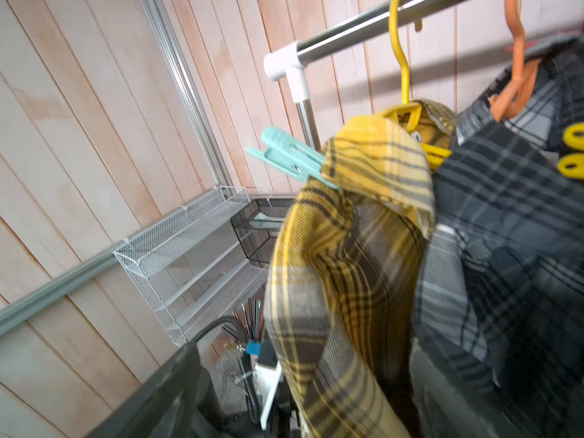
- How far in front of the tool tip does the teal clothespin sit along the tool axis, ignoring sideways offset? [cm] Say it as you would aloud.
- Ten centimetres.
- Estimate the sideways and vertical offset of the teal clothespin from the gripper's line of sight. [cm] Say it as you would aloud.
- Left: one centimetre / up: five centimetres.
